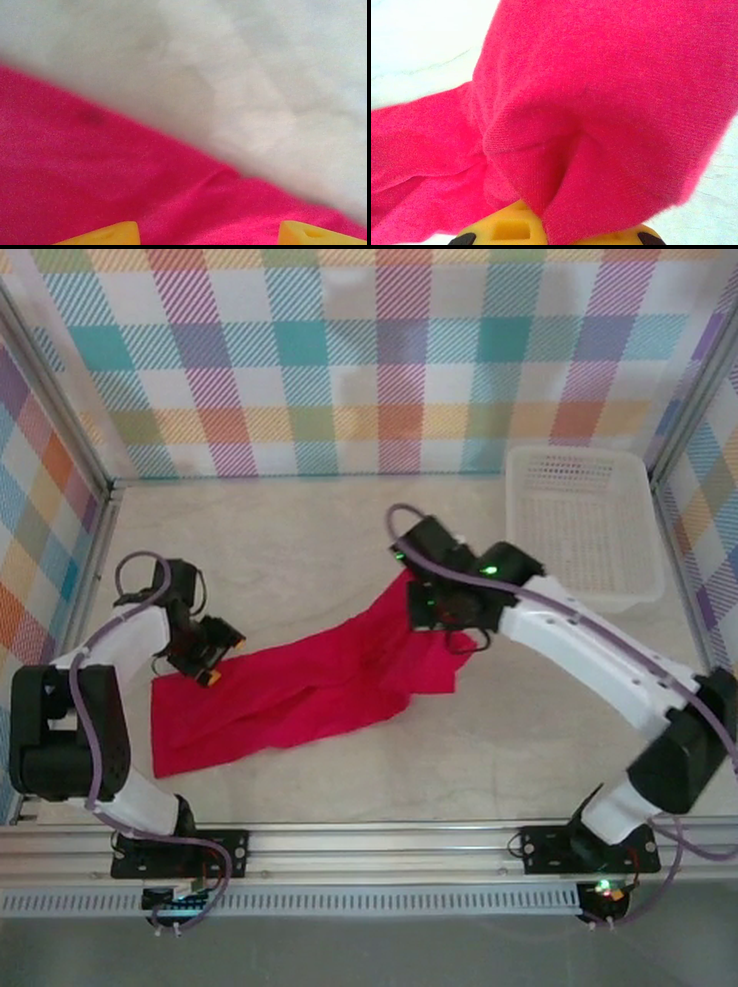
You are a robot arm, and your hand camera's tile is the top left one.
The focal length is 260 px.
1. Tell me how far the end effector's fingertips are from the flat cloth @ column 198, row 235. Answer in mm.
The flat cloth @ column 198, row 235 is 45 mm away.
